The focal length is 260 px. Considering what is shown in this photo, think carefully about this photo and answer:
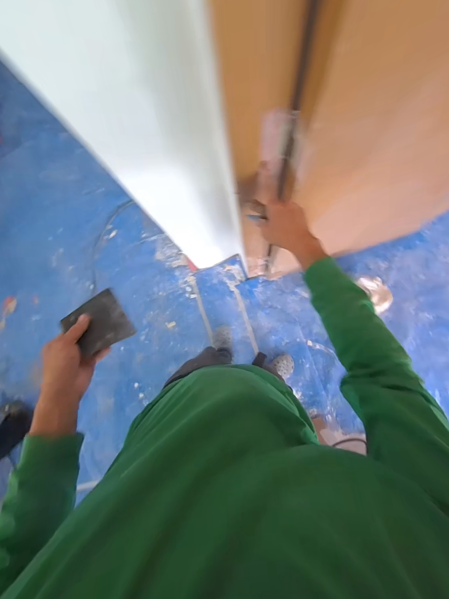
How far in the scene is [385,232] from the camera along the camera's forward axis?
1282 mm

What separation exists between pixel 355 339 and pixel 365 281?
0.974m

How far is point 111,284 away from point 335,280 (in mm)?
1449

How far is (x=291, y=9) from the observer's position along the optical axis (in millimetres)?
261

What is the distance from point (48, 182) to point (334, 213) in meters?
1.688

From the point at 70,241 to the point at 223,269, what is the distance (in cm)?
97.6

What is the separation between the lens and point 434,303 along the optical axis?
139.0 centimetres

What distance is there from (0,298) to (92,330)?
5.720 feet

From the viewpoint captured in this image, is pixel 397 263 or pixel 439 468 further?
pixel 397 263

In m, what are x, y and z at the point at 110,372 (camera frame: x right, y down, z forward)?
(-0.636, 0.406, 1.468)

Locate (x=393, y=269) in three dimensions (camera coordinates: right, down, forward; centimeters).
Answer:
(92.5, -16.5, 143.4)

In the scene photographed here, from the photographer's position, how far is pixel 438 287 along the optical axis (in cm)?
138.8

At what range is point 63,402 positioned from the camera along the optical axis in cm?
37.2

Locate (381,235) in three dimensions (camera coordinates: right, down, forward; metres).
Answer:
(0.774, -0.316, 1.294)

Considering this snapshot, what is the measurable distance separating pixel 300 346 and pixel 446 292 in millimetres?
814

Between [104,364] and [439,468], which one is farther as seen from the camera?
[104,364]

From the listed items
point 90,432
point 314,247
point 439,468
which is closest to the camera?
point 439,468

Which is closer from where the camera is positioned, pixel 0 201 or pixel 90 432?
pixel 90 432

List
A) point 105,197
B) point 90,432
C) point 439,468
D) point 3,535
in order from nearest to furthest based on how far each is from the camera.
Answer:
1. point 439,468
2. point 3,535
3. point 90,432
4. point 105,197

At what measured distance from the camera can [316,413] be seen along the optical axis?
1370 millimetres

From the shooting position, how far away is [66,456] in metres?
0.364

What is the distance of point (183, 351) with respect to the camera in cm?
151.8

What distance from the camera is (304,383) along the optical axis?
4.569 feet
